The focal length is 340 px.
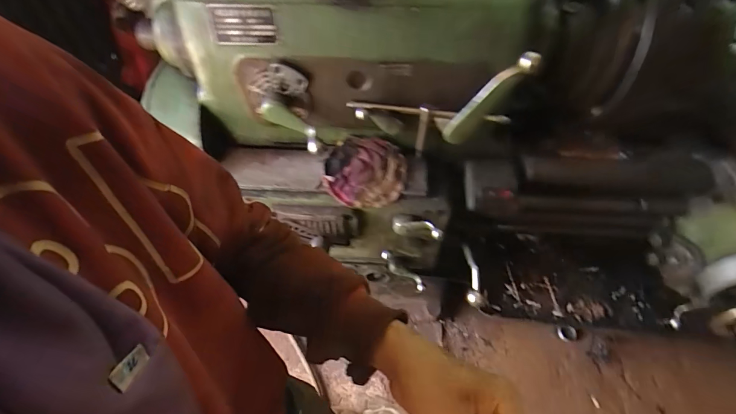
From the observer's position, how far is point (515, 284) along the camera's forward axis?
1184 millimetres

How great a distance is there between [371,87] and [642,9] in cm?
46.2

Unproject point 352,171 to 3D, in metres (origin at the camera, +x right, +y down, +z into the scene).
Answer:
(-0.035, -0.081, 0.776)

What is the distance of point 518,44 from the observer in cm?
60.3

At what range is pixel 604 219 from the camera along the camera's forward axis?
2.908 feet

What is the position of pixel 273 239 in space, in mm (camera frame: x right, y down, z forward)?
(-95, 33, 346)

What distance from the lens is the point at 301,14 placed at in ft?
1.96

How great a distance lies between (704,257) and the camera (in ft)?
2.49

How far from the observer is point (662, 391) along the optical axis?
1147 millimetres

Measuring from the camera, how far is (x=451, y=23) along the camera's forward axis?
56.0 cm

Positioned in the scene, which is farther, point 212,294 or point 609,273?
point 609,273

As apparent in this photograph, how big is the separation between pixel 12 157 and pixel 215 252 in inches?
6.19

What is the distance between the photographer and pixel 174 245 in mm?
232

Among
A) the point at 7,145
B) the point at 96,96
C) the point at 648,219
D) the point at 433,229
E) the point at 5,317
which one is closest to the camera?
the point at 5,317

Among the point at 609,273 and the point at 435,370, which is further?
the point at 609,273

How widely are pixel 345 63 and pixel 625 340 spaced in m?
1.33

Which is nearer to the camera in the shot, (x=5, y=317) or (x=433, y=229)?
(x=5, y=317)

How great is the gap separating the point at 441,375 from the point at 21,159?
0.28m

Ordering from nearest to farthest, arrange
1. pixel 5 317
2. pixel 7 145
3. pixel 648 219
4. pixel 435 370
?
pixel 5 317
pixel 7 145
pixel 435 370
pixel 648 219

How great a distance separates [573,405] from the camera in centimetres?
116.7

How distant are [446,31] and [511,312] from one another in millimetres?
961

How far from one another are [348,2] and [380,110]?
0.20m

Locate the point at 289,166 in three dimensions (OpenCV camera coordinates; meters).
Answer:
(-0.179, -0.091, 0.783)
